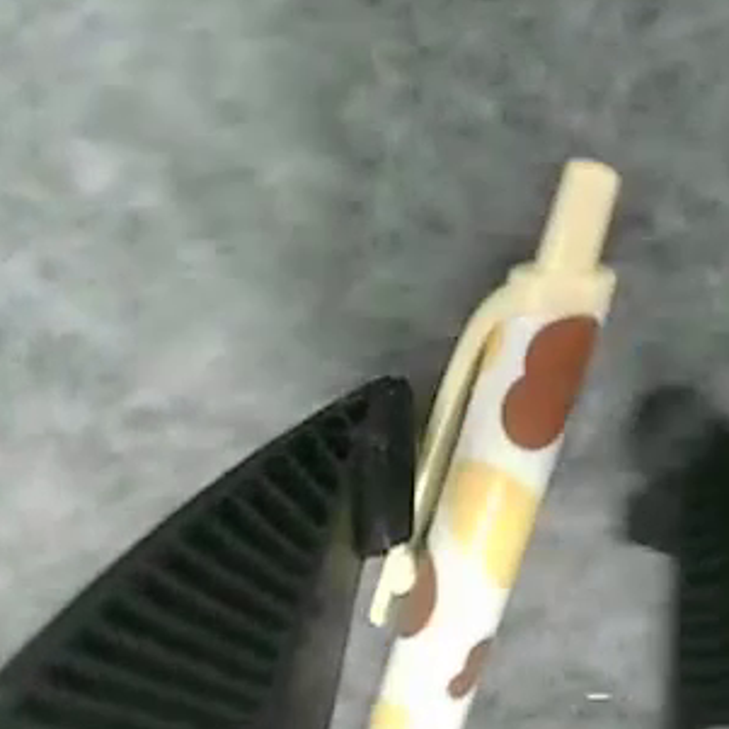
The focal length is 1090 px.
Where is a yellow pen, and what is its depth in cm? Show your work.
Pixel: (512, 386)
Edges: (419, 475), (536, 515)
Span in pixels = √((536 − 419)² + (515 − 475)²) = 124 px
Real span ≈ 1.4 cm
Depth = focal length × real span / span in pixels = 1090 × 1.4 / 124 = 12.3 cm
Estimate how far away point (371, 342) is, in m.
0.121
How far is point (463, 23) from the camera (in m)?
0.112
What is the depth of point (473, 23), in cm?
11.2
